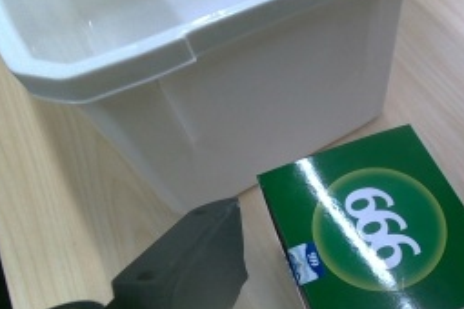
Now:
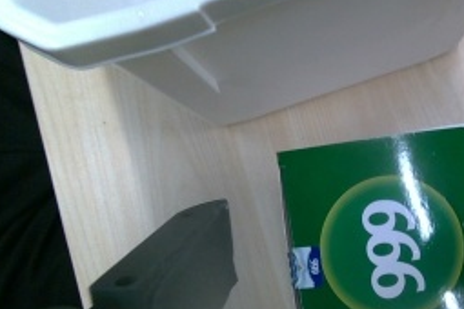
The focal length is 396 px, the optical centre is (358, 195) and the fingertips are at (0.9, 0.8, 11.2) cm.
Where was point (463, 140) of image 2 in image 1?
[411, 136]
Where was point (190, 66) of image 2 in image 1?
[172, 107]
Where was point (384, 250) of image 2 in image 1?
[373, 228]
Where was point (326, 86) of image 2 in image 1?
[286, 156]
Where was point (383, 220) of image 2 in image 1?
[364, 205]
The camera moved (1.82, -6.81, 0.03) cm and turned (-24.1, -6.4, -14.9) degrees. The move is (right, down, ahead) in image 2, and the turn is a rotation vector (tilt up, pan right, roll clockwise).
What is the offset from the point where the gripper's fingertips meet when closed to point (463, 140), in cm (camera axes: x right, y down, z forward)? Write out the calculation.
Same point in image 1: (411, 136)
Lens distortion: small
Corrected for the turn = (411, 136) rotated by (24.1, 6.4, 14.9) degrees = (511, -33)
Shift in y = -33 - 140 = -173 px
Pixels from centre = -33 - 195 = -228 px
Depth = (focal length × move down - pixels from centre × move ahead) / shift = (396 × (-6.81) - (-228) × 0.03) / (-173) = (-2696.76 - (-6.84)) / (-173) = -2689.92 / (-173) = 15.5 cm
Right of the camera = (x - centre x) × depth / focal length = (463 - 358) × 15.5 / 396 = 4.1 cm
Down from the camera = (y - centre y) × depth / focal length = (140 - 195) × 15.5 / 396 = -2.2 cm
From the fingertips = (right, down, depth) - fingertips = (4.1, -2.2, 15.5) - (0.9, 0.8, 11.2) = (3.2, -3.0, 4.3) cm
Between the fingers? no
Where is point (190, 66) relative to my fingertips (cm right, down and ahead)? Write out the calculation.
Same point in image 1: (172, 107)
Lens distortion: small
Corrected for the turn = (172, 107) rotated by (24.1, 6.4, 14.9) degrees = (245, -141)
Shift in y = -141 - 66 = -207 px
Pixels from centre = -141 - 195 = -336 px
Depth = (focal length × move down - pixels from centre × move ahead) / shift = (396 × (-6.81) - (-336) × 0.03) / (-207) = (-2696.76 - (-10.08)) / (-207) = -2686.68 / (-207) = 13.0 cm
Right of the camera = (x - centre x) × depth / focal length = (190 - 358) × 13.0 / 396 = -5.5 cm
Down from the camera = (y - centre y) × depth / focal length = (66 - 195) × 13.0 / 396 = -4.2 cm
From the fingertips = (right, down, depth) - fingertips = (-5.5, -4.2, 13.0) - (0.9, 0.8, 11.2) = (-6.4, -5.0, 1.8) cm
Between the fingers? no
